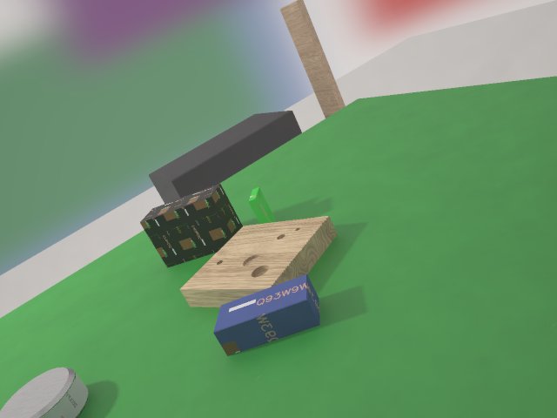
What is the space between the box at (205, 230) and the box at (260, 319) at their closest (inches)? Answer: 8.1 inches.
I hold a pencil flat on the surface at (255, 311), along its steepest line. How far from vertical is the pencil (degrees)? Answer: 90 degrees.
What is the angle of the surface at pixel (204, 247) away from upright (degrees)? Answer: 0 degrees.
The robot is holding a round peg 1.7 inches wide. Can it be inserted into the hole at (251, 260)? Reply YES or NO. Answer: NO.
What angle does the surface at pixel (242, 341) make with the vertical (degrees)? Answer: 0 degrees.
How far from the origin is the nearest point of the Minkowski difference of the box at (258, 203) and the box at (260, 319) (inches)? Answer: 7.6 inches.
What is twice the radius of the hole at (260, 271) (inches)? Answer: 0.9 inches.
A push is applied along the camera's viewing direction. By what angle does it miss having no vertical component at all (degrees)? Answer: 20 degrees.
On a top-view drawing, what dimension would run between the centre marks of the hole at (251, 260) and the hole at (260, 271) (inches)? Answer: 1.4 inches.
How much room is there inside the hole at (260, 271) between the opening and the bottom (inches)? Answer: 0.3 inches.
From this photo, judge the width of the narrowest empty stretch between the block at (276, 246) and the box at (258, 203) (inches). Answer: 0.3 inches.
